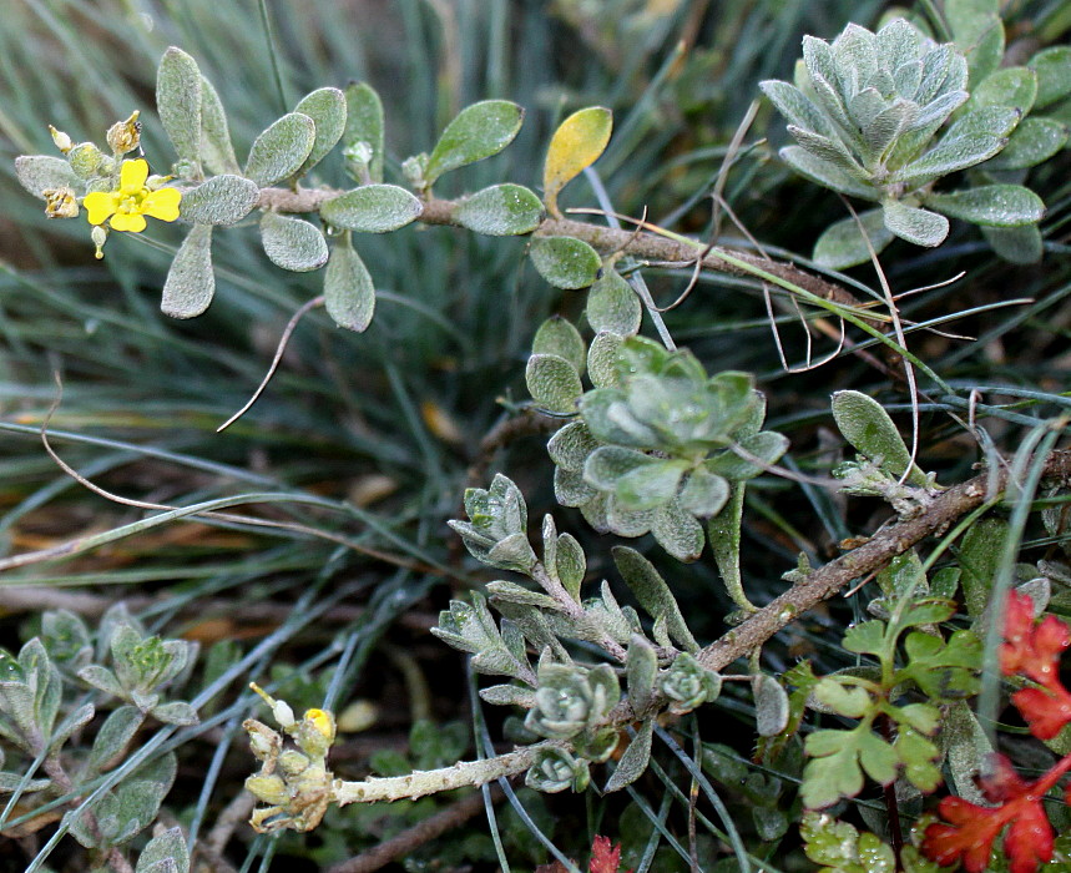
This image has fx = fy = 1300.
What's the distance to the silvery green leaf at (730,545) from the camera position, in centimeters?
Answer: Approximately 9.6 centimeters.
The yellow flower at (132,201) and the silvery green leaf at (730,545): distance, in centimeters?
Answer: Approximately 5.1 centimeters.
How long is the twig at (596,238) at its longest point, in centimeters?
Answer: Approximately 4.8 centimeters.
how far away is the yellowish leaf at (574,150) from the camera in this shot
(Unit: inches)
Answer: Approximately 4.0 inches.
